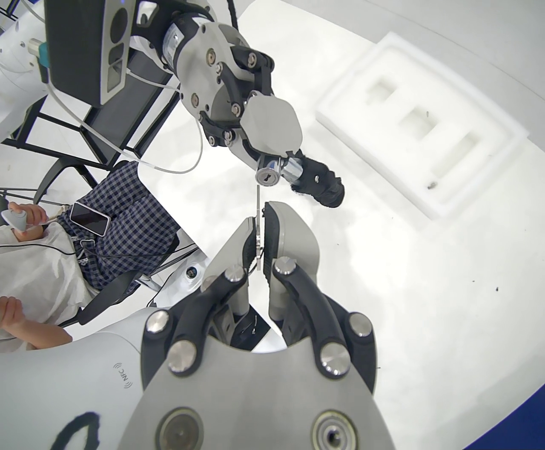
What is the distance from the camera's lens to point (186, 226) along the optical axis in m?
0.530

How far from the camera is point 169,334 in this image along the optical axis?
0.069 m

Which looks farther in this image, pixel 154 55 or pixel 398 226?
pixel 398 226

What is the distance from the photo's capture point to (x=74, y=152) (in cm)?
172.1

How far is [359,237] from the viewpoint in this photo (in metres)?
0.394

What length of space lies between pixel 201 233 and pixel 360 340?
0.486 m

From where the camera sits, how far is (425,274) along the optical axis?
1.161ft

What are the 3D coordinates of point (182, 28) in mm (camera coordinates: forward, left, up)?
(159, 66, 157)

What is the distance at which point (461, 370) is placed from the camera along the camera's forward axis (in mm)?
323

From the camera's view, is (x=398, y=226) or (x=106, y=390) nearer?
(x=106, y=390)

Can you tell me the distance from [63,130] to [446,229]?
278.4 centimetres

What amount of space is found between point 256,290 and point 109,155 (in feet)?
3.229

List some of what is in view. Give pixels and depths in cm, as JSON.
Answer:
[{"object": "white foam tray", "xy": [422, 136], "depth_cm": 34.1}]

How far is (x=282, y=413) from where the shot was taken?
47mm

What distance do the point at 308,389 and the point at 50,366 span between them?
35.3cm

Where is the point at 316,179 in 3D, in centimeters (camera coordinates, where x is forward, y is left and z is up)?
(19.4, -5.2, 3.7)

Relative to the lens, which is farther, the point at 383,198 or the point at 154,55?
the point at 383,198

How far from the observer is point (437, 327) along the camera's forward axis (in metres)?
0.343
